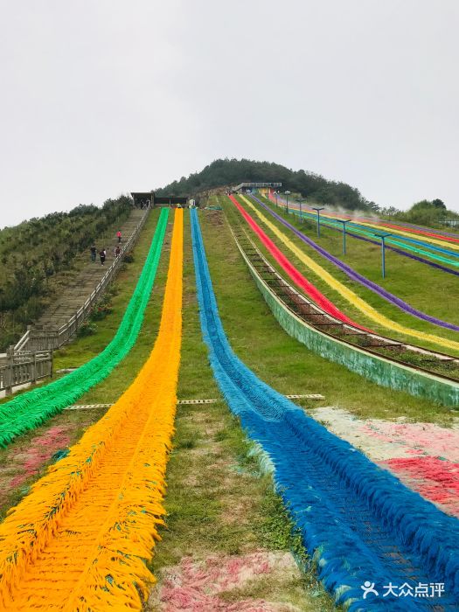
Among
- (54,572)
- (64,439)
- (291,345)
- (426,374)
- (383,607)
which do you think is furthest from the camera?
(291,345)

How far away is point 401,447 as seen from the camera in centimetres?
592

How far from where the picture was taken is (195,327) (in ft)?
70.0

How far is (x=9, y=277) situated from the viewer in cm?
2850

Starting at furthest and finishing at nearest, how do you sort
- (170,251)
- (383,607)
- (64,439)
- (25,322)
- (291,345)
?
(170,251) → (25,322) → (291,345) → (64,439) → (383,607)

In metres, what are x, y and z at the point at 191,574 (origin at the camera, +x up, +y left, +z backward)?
(-1.87, 0.26, -3.30)

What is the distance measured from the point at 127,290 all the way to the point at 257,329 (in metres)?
10.7

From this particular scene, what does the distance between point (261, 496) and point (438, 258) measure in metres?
31.7

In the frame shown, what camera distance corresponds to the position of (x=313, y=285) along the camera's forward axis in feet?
90.3

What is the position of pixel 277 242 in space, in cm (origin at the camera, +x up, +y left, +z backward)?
(544, -413, -4075)

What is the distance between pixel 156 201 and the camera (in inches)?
2598

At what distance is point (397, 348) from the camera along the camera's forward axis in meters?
13.6

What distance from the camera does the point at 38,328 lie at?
22.1 m

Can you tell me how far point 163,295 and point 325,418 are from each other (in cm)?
2071

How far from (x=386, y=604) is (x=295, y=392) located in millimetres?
7563

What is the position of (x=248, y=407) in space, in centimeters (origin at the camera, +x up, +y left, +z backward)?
(-175, -33, -817)

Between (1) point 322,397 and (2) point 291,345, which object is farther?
(2) point 291,345

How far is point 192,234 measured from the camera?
144ft

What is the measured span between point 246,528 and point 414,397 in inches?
239

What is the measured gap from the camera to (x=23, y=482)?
5430mm

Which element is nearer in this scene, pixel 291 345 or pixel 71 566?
pixel 71 566

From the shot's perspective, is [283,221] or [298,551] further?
[283,221]

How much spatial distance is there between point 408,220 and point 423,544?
178 ft
